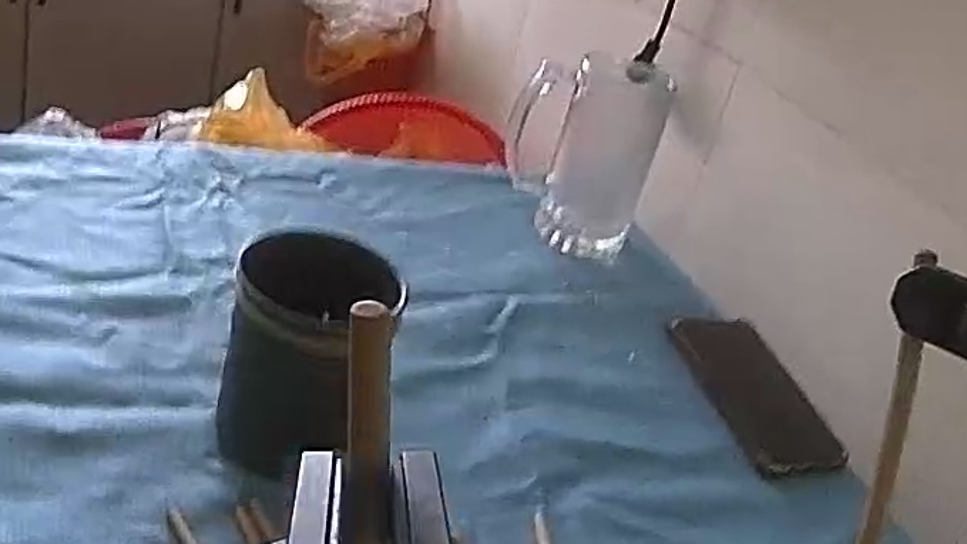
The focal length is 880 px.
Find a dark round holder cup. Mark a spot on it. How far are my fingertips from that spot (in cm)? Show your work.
Where the fingertips would meet: at (368, 480), depth: about 13.1 cm
Dark round holder cup: at (308, 365), depth: about 38.9 cm
Ahead = object depth - fingertip depth = 38.9 - 13.1 = 25.8 cm
Right of the fingertips: about -2.7 cm
Down from the fingertips: about 1.6 cm
Total distance = sqrt(ahead^2 + right^2 + down^2) = sqrt(25.8^2 + (-2.7)^2 + 1.6^2) = 26.0 cm
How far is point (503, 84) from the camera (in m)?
1.269
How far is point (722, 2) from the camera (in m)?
0.818
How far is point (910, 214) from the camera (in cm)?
60.6
